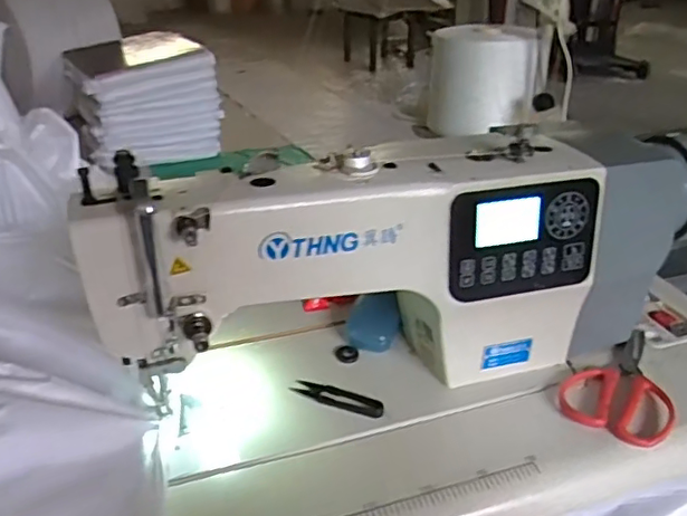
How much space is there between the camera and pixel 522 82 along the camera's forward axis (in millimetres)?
954

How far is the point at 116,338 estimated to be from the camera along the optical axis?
1.731 ft

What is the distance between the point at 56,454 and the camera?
0.51 metres

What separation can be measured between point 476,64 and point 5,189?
93.2cm

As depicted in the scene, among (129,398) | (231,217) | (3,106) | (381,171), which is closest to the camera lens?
(231,217)

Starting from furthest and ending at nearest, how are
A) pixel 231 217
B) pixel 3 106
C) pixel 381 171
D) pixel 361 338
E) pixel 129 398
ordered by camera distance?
pixel 3 106 → pixel 361 338 → pixel 129 398 → pixel 381 171 → pixel 231 217

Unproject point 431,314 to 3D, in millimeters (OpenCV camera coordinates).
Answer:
(85, 54, 611)

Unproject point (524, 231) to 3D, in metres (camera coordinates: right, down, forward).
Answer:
(0.165, -0.024, 0.579)

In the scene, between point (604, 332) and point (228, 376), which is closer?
point (228, 376)

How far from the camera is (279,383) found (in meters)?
0.66

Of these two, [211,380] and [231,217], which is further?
[211,380]

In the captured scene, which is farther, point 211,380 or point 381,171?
point 211,380

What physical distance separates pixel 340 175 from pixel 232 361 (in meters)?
0.25

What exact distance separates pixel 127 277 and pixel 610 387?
0.48 m

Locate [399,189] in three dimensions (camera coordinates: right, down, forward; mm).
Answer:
(47, -58, 543)

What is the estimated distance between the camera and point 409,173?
0.56 metres

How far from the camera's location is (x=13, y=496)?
0.47 m

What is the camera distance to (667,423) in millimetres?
603

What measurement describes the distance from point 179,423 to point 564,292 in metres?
0.40

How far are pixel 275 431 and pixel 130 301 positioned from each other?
0.24 m

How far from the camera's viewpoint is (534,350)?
66.9 cm

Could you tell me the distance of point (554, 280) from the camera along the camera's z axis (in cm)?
61.4

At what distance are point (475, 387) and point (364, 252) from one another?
21.2 cm
